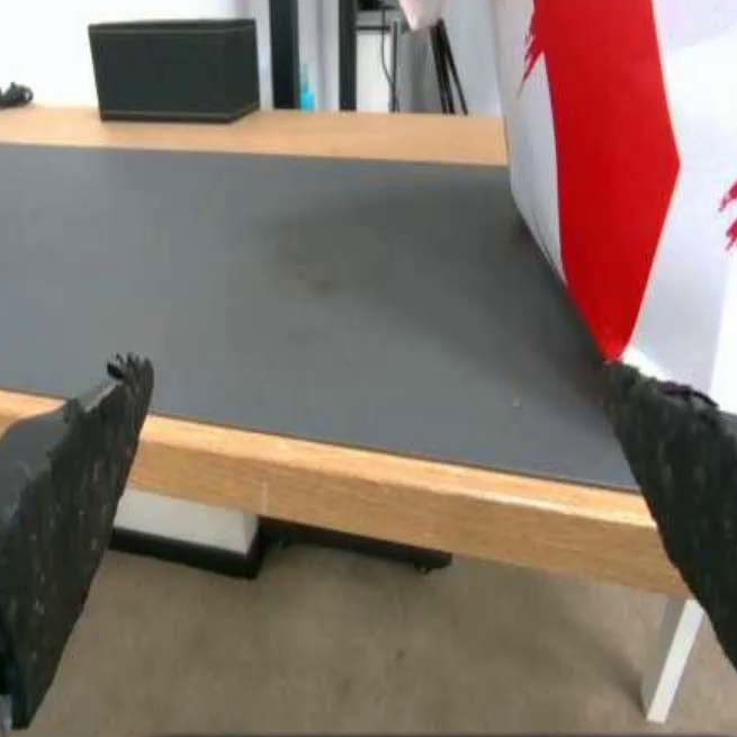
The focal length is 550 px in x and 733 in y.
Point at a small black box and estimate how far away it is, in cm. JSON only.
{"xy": [162, 71], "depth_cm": 74.2}
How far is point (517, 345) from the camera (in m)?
0.289
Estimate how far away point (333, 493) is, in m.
0.235
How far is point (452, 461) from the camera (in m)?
0.227
